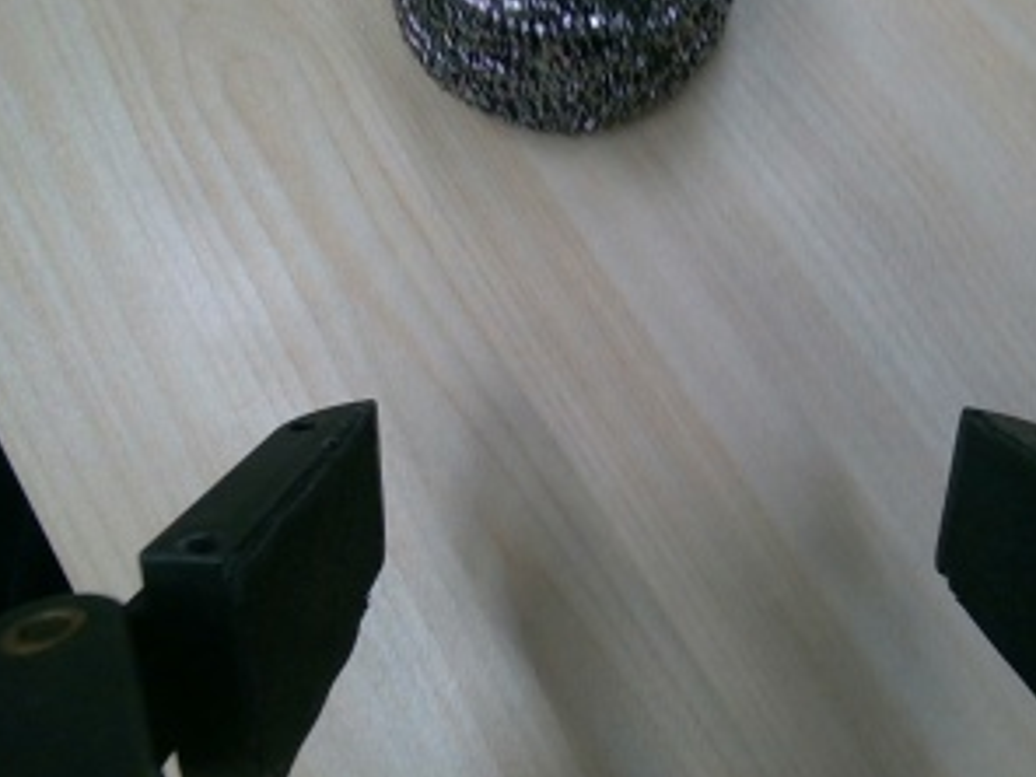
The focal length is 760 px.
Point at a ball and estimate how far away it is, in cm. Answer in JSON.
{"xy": [565, 36], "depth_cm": 11.1}
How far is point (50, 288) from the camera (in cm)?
13.9
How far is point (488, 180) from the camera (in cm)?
13.5
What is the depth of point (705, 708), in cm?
12.0
